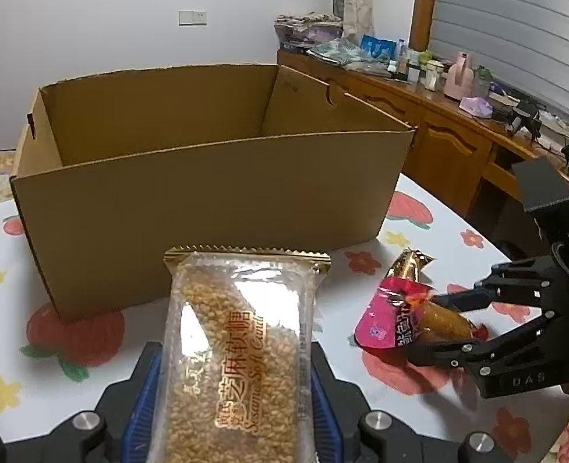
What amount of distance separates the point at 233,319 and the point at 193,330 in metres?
0.013

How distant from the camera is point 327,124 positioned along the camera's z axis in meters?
0.385

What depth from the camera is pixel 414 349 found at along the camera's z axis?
0.227 metres

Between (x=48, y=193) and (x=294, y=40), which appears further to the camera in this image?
(x=294, y=40)

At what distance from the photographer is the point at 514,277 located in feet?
0.809

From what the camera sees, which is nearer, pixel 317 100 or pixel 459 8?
pixel 317 100

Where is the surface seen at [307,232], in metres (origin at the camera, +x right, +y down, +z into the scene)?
(0.019, 0.001, 0.297)

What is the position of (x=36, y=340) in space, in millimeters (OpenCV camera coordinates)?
(-174, 75, 200)

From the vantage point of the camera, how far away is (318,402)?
0.288ft

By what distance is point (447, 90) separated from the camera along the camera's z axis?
150.7cm

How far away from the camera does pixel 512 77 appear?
1.371m

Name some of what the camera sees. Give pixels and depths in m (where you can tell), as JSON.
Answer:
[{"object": "open cardboard box", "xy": [203, 199], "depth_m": 0.220}, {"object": "clear sesame candy pack", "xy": [232, 368]}, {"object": "cluttered wooden cabinet", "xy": [453, 135], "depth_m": 1.294}, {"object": "packet", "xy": [389, 322], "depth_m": 0.255}]

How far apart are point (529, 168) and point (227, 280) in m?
0.196

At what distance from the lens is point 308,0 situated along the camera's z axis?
81.28 inches

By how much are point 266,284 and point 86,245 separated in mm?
134

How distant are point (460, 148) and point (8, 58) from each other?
7.259ft

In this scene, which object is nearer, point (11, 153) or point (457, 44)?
point (11, 153)

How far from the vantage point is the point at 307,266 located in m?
0.130
